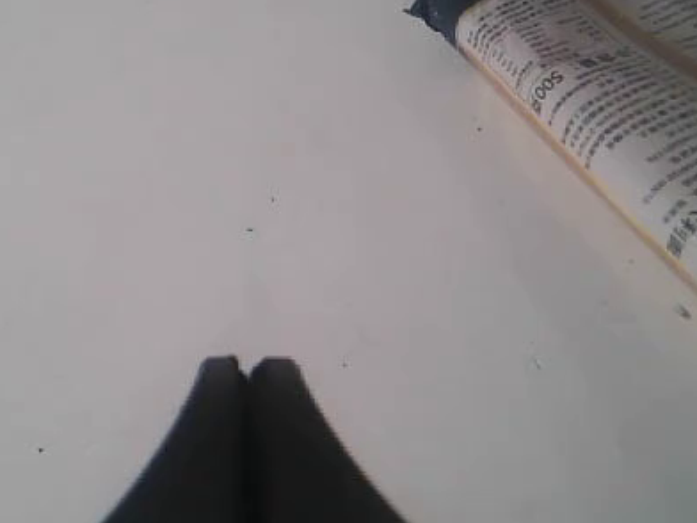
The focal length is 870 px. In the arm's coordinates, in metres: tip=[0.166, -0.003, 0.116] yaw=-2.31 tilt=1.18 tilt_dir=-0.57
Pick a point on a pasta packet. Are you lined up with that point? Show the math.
Pasta packet: pixel (648, 68)
Where the gripper would land if lowered vertically: below the image
Offset right in the image ≈ 0.093 m
Offset up in the image ≈ 0.150 m
Image right, in the arm's axes = (cos(yaw), sin(yaw)) = (cos(-2.31), sin(-2.31)) = (-0.674, -0.739)
Image up, in the arm's axes = (-sin(yaw), cos(yaw)) = (0.739, -0.674)
Move = offset right × image right + offset up × image up = 0.093 × (-0.674, -0.739) + 0.150 × (0.739, -0.674) = (0.048, -0.170) m
New position = tip + move = (0.166, -0.003) + (0.048, -0.170) = (0.214, -0.173) m
Distance to move = √(0.048² + (-0.170)²) = 0.177 m
Lined up (within 0.02 m)? 0.177 ≥ 0.02, so no
